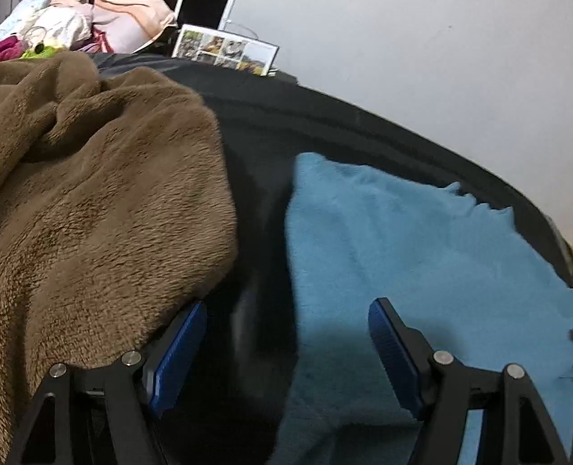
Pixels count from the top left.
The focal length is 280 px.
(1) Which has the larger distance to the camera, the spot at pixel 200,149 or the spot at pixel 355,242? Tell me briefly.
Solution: Looks like the spot at pixel 355,242.
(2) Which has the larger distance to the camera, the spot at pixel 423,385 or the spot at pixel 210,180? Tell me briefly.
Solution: Looks like the spot at pixel 210,180.
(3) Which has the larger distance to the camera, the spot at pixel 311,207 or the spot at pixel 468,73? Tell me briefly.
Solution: Looks like the spot at pixel 468,73.
